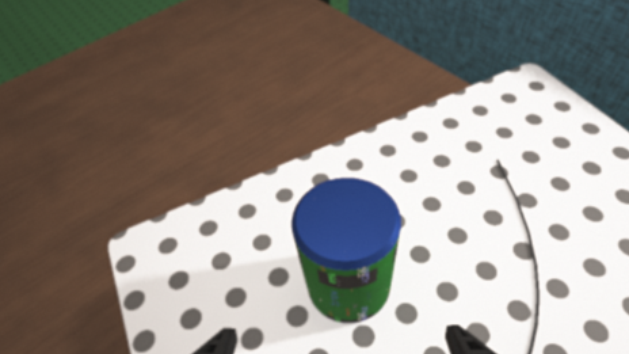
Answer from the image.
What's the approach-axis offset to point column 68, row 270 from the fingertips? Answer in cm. Around 18.1 centimetres forward.
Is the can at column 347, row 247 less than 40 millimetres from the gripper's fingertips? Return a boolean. false
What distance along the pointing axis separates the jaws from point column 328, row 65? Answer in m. About 0.436 metres.
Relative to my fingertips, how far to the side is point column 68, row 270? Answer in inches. 10.2 inches left, approximately.
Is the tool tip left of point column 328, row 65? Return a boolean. false
